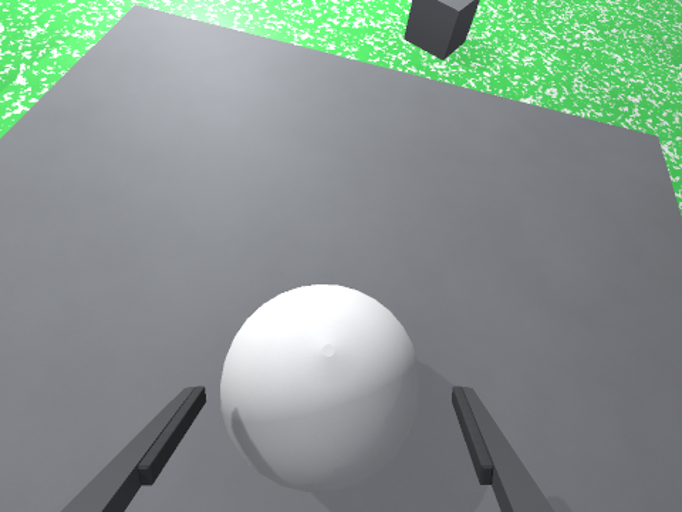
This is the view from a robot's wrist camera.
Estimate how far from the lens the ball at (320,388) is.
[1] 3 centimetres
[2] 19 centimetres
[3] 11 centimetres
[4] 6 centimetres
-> 3
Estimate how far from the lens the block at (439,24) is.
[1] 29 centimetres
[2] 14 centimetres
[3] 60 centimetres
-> 1
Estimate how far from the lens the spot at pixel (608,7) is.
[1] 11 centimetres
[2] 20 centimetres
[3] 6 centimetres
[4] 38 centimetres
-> 4
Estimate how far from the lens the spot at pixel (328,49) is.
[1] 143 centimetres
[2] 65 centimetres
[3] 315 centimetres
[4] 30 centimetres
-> 4
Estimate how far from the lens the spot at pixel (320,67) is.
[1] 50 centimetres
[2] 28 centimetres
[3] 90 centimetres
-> 2
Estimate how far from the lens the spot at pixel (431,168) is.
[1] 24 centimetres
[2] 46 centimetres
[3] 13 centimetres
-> 1
